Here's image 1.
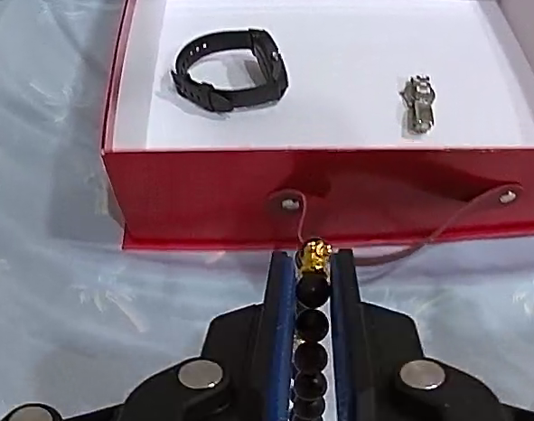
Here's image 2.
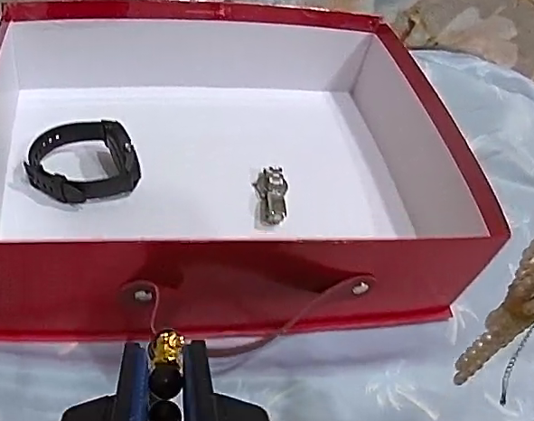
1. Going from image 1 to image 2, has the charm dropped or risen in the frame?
dropped
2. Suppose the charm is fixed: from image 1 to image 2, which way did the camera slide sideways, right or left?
right
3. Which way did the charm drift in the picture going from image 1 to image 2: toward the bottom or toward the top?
toward the bottom
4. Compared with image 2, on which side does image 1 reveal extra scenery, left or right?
left
